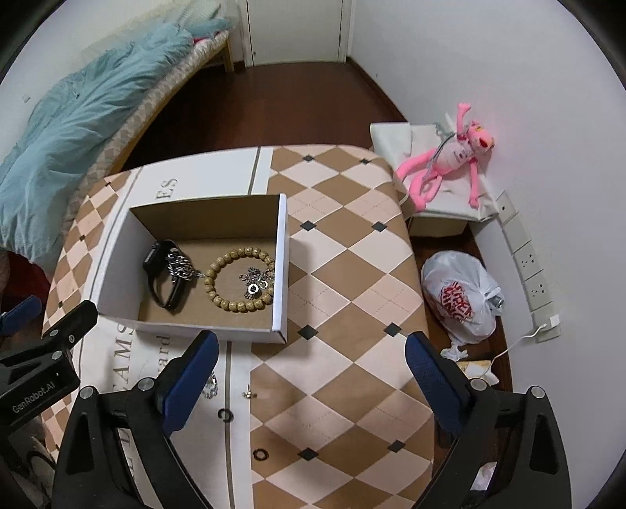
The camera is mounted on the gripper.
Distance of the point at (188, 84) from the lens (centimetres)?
Around 147.1 cm.

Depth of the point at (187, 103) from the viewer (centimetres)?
128.2 cm.

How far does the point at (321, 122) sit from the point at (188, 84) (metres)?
Somewhere around 1.463 m.

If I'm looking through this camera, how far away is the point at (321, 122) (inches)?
Roughly 43.9 in from the viewpoint.

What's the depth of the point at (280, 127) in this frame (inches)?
Maybe 43.0 in.

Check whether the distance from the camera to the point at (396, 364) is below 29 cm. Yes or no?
yes

